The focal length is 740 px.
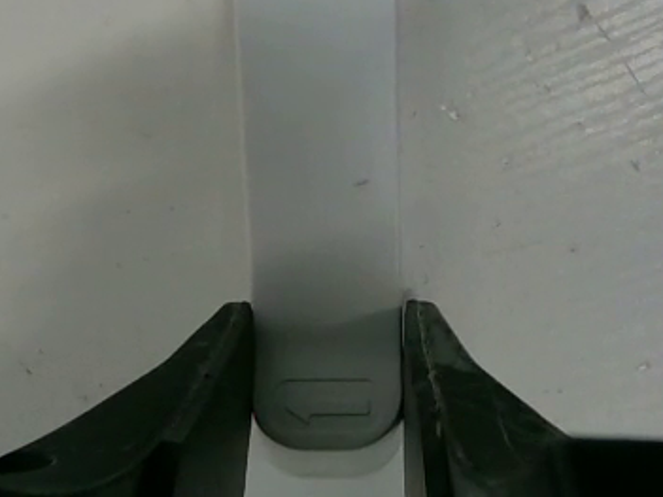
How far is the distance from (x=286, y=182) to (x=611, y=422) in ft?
0.27

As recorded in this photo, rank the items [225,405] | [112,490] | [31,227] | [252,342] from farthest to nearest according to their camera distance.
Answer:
1. [31,227]
2. [252,342]
3. [225,405]
4. [112,490]

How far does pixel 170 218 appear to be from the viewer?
0.16 m

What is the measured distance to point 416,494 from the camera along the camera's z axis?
11.2 centimetres

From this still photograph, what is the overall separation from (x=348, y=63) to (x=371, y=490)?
0.09 meters

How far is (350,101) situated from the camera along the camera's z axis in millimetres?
135

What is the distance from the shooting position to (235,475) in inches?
5.29

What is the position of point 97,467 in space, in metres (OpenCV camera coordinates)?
(-0.023, 0.021, 0.073)

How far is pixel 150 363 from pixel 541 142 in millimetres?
96

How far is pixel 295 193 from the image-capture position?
0.14 metres

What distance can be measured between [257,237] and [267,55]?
0.03 m

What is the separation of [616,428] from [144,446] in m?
0.11

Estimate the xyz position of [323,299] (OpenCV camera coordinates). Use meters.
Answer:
(-0.001, 0.010, 0.140)

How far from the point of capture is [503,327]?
0.15m

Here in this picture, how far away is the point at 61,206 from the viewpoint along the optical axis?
0.16m

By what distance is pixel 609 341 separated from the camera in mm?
148

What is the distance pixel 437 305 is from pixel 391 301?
1.6 centimetres

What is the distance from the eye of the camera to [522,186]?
0.14 metres

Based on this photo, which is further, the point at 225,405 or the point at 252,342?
the point at 252,342

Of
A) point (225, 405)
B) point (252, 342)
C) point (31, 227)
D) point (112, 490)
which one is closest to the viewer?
point (112, 490)

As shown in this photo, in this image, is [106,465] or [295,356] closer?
[106,465]

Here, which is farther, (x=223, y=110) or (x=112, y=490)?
(x=223, y=110)

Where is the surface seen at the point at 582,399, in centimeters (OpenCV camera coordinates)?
(5.2, 3.1, 15.1)
